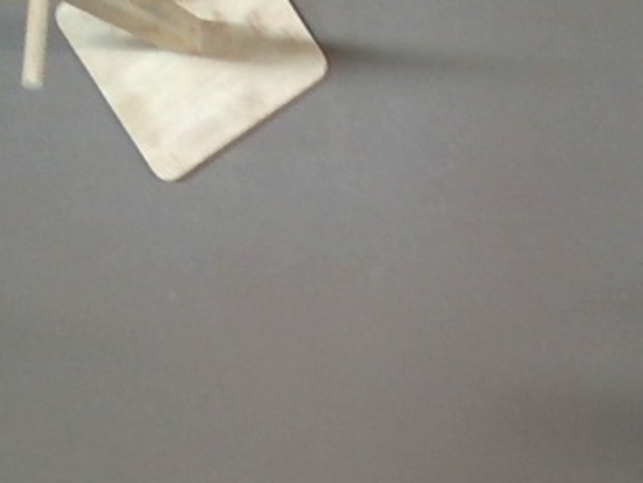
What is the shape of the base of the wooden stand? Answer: The base appears to be square with rounded corners.
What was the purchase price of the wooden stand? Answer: The price of the wooden stand cannot be determined from the photo.
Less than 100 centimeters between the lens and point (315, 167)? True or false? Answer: true
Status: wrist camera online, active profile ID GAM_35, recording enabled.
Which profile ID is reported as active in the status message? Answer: The active profile ID is GAM_35.
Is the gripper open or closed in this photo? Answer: Cannot be determined; no gripper visible.
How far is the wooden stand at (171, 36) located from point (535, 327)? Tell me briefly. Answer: A string stretched from the wooden stand at (171, 36) to point (535, 327) would measure 33.9 centimeters.
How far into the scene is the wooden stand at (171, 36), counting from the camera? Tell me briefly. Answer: The distance between the lens and the wooden stand at (171, 36) is 58.5 centimeters.
